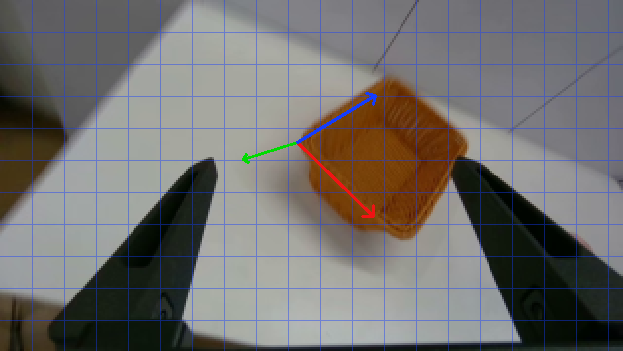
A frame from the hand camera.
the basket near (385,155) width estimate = 0.196 m
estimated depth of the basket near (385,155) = 0.558 m
